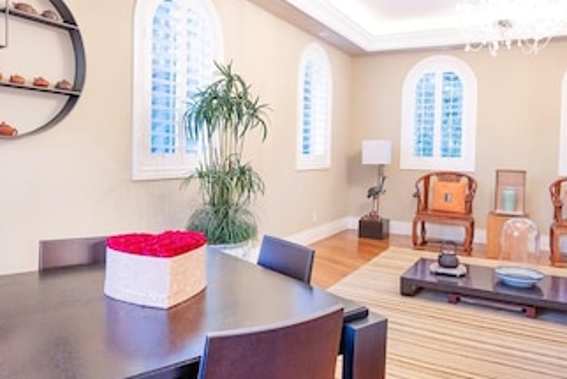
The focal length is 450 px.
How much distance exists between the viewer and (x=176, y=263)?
1390 mm

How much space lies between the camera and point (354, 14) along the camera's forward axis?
5.71 metres

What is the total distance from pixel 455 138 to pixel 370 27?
1.96m

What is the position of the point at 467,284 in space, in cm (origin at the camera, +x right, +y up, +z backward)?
(143, -72, -355)

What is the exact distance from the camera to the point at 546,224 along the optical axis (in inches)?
229

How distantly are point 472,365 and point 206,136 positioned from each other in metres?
2.55

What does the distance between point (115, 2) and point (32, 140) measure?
1118mm

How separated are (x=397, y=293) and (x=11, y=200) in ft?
9.76

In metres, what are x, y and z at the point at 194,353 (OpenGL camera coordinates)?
(-0.21, -0.38, -1.10)

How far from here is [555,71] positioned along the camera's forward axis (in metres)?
5.61

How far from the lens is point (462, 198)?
5.71 m

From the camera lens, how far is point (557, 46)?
5.55 metres

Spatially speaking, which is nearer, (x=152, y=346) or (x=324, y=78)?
(x=152, y=346)

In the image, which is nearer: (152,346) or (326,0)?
(152,346)

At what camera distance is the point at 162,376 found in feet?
3.38

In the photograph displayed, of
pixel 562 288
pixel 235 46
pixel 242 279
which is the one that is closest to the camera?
pixel 242 279

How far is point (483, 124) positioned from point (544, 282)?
9.95 feet

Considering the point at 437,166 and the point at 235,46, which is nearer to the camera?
the point at 235,46

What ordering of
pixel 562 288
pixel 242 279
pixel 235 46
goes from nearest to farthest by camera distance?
pixel 242 279
pixel 562 288
pixel 235 46

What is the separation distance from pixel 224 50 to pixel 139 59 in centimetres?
104

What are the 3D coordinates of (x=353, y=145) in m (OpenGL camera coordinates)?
(1.08, 0.71, -6.98)

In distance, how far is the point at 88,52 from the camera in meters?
2.89

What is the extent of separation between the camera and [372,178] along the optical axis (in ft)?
22.4
